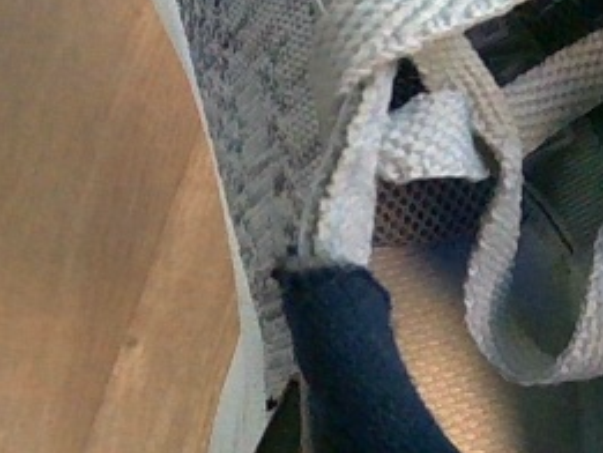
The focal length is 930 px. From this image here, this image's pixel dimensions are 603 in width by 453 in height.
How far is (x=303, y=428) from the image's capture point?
77mm

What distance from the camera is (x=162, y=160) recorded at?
1.268 feet

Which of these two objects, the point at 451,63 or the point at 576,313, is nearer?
the point at 451,63

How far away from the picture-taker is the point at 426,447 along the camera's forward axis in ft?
0.223

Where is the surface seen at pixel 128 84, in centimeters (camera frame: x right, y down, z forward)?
(-7.4, -6.1, 38.9)

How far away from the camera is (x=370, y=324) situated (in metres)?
0.069

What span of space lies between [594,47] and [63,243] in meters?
0.309

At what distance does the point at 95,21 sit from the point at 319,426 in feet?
1.139

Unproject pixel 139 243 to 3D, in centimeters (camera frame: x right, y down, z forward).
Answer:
(-6.7, 0.7, 38.0)

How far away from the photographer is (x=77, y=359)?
14.56 inches

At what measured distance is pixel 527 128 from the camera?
99 mm

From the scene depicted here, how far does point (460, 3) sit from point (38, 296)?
1.053ft

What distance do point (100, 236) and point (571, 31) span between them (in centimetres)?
30.2

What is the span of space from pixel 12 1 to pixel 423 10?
348 mm

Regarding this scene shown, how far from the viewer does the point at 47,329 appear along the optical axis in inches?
14.54

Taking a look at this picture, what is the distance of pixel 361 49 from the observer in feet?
0.250

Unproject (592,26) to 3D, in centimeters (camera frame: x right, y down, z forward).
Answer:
(3.1, -2.1, 9.8)

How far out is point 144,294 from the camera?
0.377 metres
